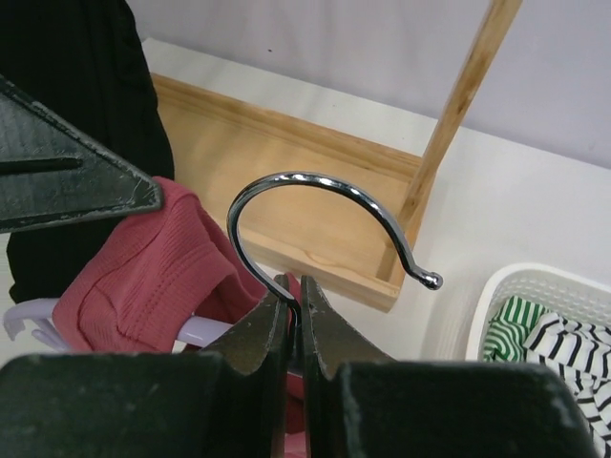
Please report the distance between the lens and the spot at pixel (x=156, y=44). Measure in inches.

about 30.9 inches

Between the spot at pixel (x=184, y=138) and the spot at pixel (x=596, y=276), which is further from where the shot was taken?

the spot at pixel (x=184, y=138)

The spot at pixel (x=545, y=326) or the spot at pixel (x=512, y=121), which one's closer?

the spot at pixel (x=545, y=326)

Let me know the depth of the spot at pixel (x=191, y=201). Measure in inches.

about 7.0 inches

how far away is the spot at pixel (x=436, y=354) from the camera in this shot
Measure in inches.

about 18.2 inches

